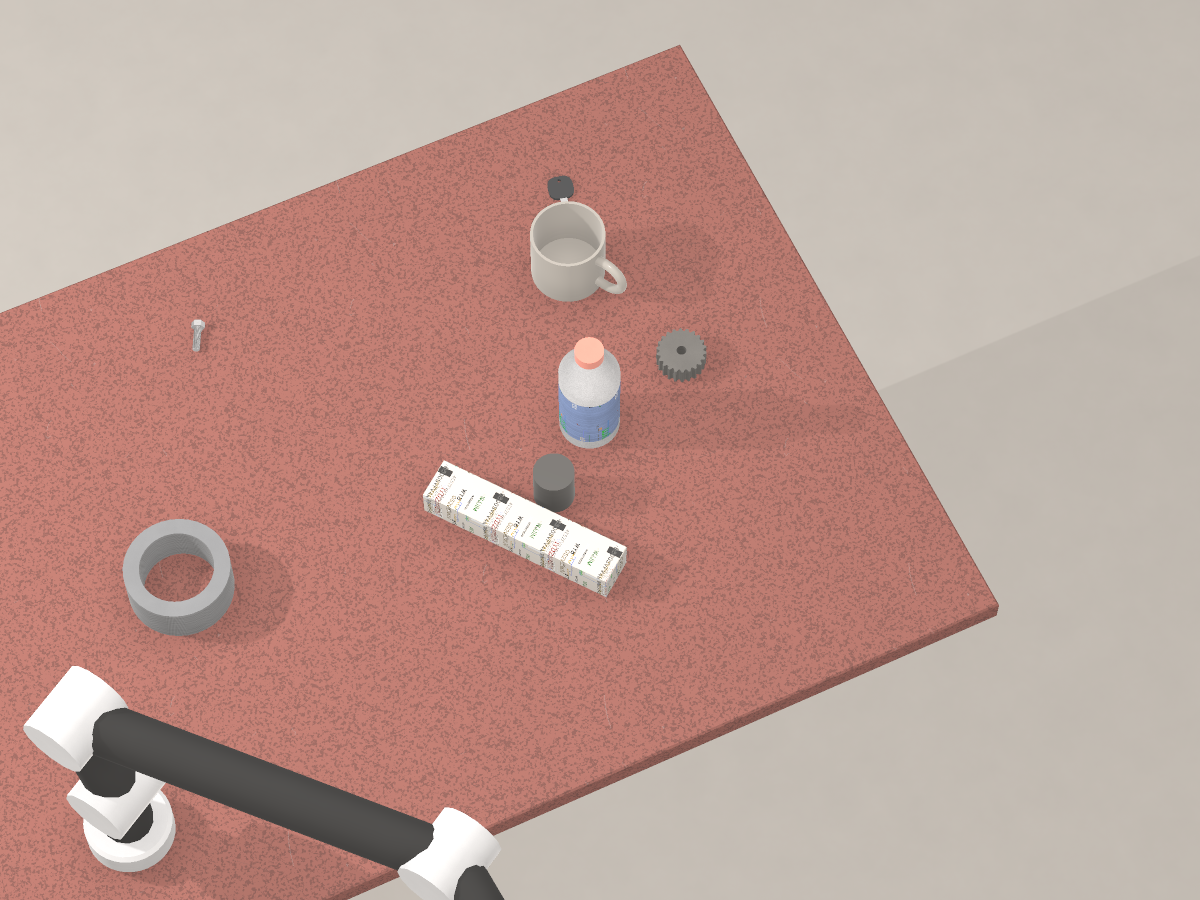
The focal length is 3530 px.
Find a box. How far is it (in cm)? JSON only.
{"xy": [525, 528], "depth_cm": 358.1}
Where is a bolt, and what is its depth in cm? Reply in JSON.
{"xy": [197, 333], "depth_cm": 371.5}
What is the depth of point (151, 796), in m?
3.363
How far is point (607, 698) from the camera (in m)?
3.538
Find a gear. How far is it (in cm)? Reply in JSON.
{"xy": [681, 355], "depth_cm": 369.0}
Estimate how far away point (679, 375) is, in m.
3.694
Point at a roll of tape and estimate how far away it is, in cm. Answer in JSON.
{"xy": [167, 545], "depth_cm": 358.7}
